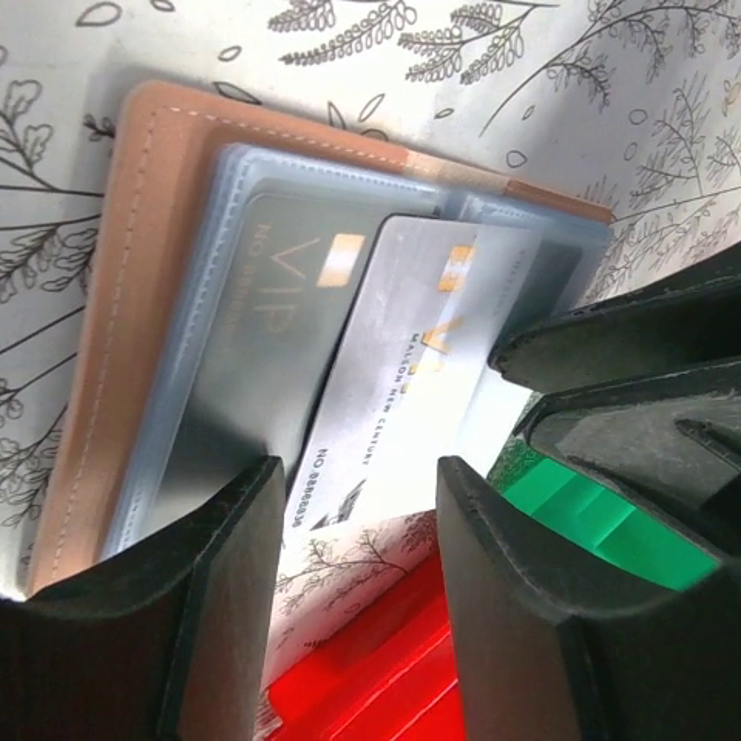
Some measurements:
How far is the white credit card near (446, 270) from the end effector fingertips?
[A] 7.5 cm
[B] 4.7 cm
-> B
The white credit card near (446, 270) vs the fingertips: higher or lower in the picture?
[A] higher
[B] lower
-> A
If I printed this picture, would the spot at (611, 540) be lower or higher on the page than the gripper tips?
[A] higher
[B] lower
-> B
